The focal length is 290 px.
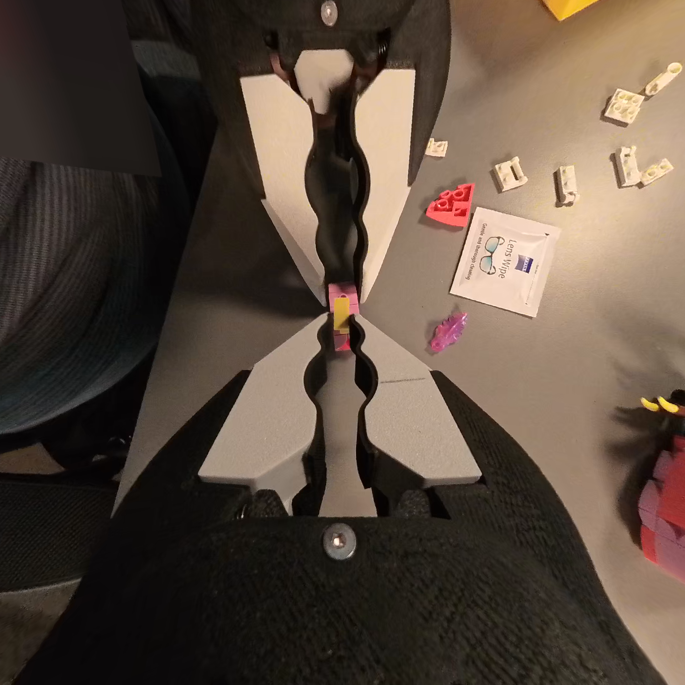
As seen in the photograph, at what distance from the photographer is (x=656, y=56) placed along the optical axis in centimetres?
17.8

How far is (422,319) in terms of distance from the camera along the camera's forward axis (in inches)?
6.74

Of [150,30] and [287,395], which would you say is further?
[150,30]

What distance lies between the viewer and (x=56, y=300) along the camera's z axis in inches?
6.93

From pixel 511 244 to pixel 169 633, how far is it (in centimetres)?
20.5

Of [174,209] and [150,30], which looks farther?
[174,209]

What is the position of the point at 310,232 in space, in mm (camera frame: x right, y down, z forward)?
(-15, -52, 136)

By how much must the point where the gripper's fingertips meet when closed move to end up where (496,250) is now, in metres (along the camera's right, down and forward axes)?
(0.091, -0.041, 0.017)

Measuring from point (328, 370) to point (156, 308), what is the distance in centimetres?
18.1

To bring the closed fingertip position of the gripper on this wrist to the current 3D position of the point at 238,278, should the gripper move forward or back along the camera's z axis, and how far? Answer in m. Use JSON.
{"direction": "forward", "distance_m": 0.029}

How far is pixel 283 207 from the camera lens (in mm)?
129

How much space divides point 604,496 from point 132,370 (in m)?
0.367

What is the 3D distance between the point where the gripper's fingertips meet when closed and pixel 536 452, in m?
0.130

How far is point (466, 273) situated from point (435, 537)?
0.503ft

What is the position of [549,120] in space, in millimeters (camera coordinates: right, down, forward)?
(129, -138, 179)

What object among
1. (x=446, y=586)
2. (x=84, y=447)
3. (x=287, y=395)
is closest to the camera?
(x=446, y=586)

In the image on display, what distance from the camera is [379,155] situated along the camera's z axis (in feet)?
0.407

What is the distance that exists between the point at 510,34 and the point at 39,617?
1540 mm

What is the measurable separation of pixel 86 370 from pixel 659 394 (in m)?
0.373

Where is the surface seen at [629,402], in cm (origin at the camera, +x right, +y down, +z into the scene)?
(15.8, 3.3, 15.8)

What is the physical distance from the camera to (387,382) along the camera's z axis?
0.091 m

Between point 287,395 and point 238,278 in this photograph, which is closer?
point 287,395

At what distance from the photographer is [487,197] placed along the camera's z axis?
176 millimetres

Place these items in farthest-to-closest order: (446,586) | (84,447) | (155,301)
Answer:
(84,447) > (155,301) > (446,586)

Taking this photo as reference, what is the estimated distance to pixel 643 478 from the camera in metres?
0.153

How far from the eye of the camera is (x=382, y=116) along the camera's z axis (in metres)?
0.117

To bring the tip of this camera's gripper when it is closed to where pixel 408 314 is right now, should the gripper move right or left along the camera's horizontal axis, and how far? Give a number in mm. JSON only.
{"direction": "right", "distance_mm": 40}
